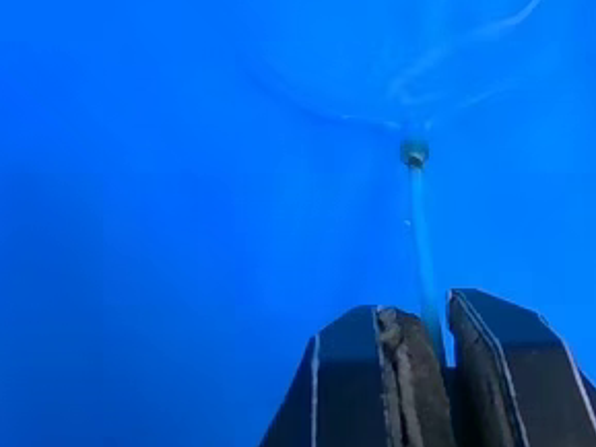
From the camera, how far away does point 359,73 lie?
0.146 m

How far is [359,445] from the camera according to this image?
64 mm

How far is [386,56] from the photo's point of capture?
14.8 centimetres

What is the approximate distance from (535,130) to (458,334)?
82 mm

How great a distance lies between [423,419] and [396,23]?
0.325ft

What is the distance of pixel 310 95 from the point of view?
0.474 ft

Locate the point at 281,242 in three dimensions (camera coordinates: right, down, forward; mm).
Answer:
(-2, 3, 132)

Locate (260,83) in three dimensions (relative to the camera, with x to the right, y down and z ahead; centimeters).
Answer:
(-0.6, -2.5, 14.6)

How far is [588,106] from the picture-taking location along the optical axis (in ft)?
0.512

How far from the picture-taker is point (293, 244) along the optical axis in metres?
0.132

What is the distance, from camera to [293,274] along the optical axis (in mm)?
129

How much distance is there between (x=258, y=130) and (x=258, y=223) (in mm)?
18

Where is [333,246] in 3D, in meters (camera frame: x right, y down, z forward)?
(0.006, 0.004, 0.132)

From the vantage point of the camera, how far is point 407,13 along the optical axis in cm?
15.3

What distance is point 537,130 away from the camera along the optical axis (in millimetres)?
153
